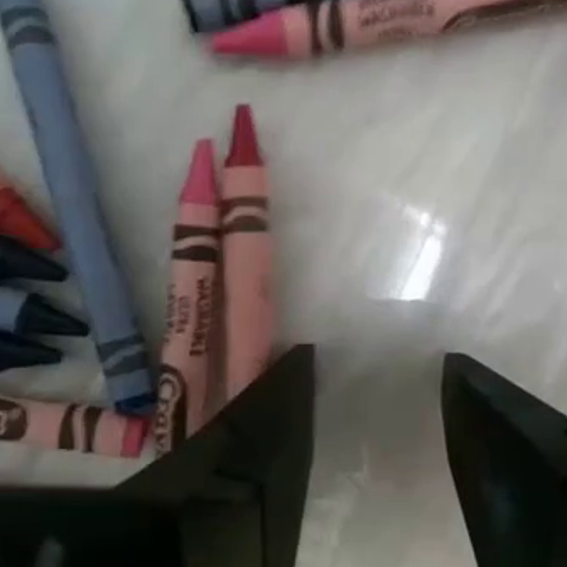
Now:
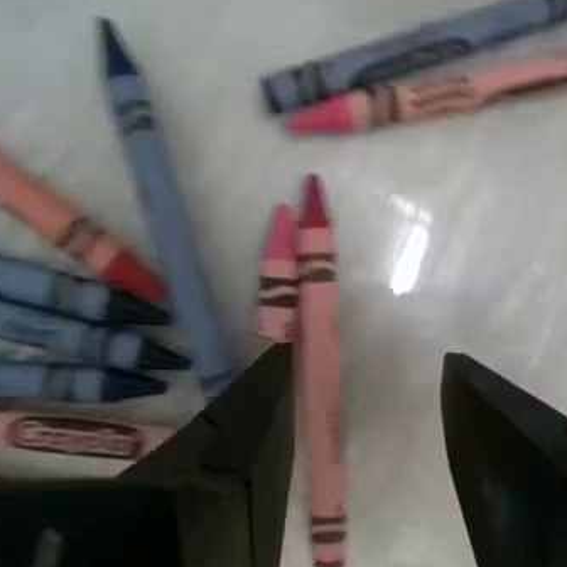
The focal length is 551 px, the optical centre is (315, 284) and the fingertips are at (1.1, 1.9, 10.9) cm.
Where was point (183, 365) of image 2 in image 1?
[78, 330]
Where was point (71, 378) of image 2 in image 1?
out of view
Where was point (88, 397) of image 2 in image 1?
out of view
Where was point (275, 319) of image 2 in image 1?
[191, 276]
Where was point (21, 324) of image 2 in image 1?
out of view
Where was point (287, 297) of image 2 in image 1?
[206, 250]
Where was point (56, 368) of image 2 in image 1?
out of view
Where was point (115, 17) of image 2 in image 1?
out of view
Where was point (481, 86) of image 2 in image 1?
[444, 2]
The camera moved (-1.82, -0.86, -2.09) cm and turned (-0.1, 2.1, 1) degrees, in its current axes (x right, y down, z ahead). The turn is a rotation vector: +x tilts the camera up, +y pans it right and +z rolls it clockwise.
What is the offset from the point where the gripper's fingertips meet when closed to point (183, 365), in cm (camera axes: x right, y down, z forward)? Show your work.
Match in image 1: (78, 330)
Lens distortion: small
Corrected for the turn = (78, 330) rotated by (0.1, -2.1, -1) degrees = (55, 334)
Shift in x = 55 - 183 = -128 px
Pixels from centre = 55 - 315 = -260 px
Depth = (focal length · move right - pixels from centre · move ahead) / shift = (551 · (-1.82) - (-260) · (-2.09)) / (-128) = (-1002.82 - 543.4) / (-128) = -1546.22 / (-128) = 12.1 cm
Right of the camera = (x - centre x) · depth / focal length = (183 - 315) · 12.1 / 551 = -2.9 cm
Down from the camera = (y - centre y) · depth / focal length = (365 - 284) · 12.1 / 551 = 1.8 cm
From the fingertips = (right, down, depth) - fingertips = (-2.9, 1.8, 12.1) - (1.1, 1.9, 10.9) = (-4.0, -0.1, 1.2) cm
Between the fingers? maybe
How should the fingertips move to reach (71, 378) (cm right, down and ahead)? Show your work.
Match in image 1: out of view, so can't triangulate
Estimated depth ≈ 11.1 cm
Right of the camera = (x - centre x) · depth / focal length = (71 - 315) · 11.1 / 551 = -4.9 cm
Down from the camera = (y - centre y) · depth / focal length = (378 - 284) · 11.1 / 551 = 1.9 cm
From the fingertips = (right, down, depth) - fingertips = (-4.9, 1.9, 11.1) - (1.1, 1.9, 10.9) = (-6.0, 0.0, 0.2) cm
Between the fingers? no
